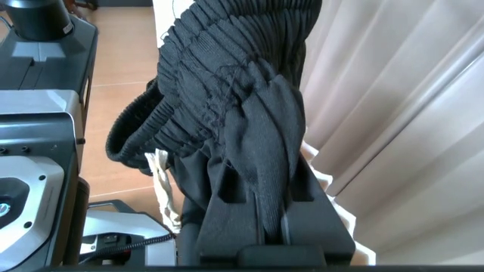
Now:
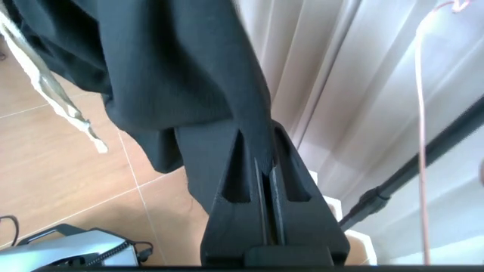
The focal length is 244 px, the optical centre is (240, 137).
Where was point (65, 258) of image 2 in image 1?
[115, 232]
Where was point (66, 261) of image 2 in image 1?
[115, 235]
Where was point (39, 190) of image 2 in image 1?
[99, 161]
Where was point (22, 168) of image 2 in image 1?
[89, 137]
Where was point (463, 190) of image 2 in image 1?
out of view
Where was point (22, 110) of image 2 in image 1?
[99, 84]
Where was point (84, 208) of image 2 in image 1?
[133, 187]
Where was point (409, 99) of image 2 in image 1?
out of view
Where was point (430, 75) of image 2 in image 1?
out of view
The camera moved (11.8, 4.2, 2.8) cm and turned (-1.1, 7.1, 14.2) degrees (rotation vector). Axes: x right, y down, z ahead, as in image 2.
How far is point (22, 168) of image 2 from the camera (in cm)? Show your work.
Match in image 1: (89, 137)
Lens distortion: too large to triangulate
Estimated depth ~ 117.3 cm
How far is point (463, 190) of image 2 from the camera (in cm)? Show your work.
Match in image 1: out of view, so can't triangulate
Estimated depth ~ 69.7 cm
